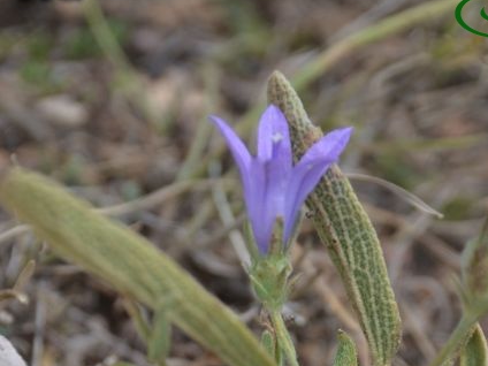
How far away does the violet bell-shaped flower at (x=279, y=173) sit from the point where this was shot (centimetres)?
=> About 20.5 centimetres
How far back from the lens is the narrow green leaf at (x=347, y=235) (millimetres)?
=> About 220 millimetres
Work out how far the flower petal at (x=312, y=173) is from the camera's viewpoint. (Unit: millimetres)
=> About 206 millimetres
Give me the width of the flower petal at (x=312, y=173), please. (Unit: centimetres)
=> About 0.3 centimetres
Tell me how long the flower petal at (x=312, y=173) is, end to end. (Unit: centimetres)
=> About 1.5 centimetres
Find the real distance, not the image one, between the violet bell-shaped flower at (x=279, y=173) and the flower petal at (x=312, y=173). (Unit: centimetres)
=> About 0.4 centimetres
